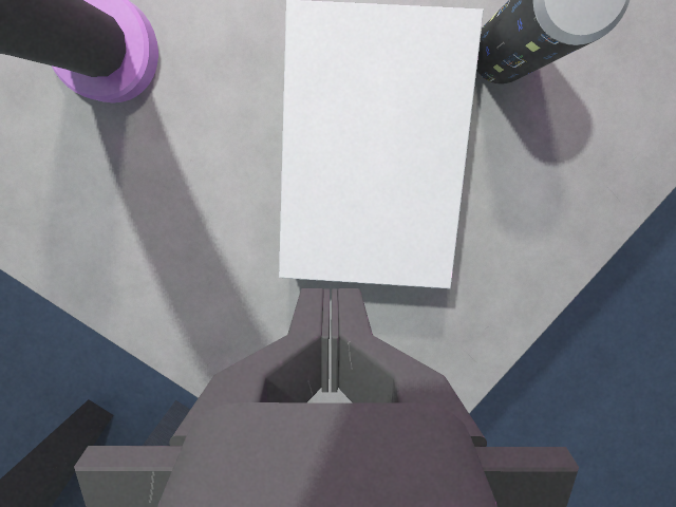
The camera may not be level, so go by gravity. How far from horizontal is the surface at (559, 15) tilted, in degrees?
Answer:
0°.
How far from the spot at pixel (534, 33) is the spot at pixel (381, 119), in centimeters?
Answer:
11cm.
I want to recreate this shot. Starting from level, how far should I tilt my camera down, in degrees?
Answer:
77°.
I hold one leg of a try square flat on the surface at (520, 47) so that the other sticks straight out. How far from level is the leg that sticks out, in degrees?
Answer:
0°.
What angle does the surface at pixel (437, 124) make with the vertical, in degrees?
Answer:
90°.
